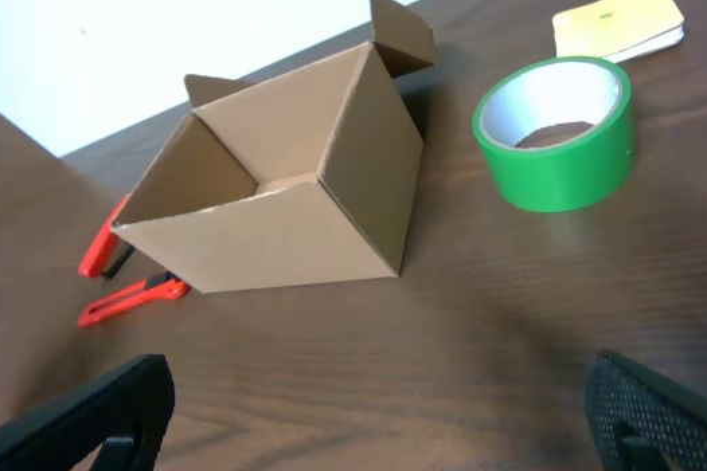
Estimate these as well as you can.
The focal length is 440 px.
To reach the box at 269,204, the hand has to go left.
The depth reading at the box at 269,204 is 24.8 centimeters.
